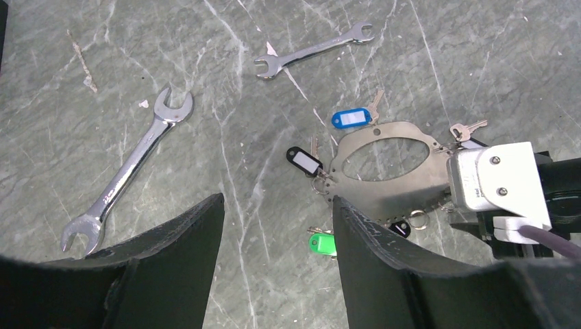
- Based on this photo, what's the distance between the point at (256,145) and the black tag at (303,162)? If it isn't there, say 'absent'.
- Just about 0.062 metres.
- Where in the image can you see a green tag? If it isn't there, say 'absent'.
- (320,244)
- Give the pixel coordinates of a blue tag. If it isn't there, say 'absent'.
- (351,118)
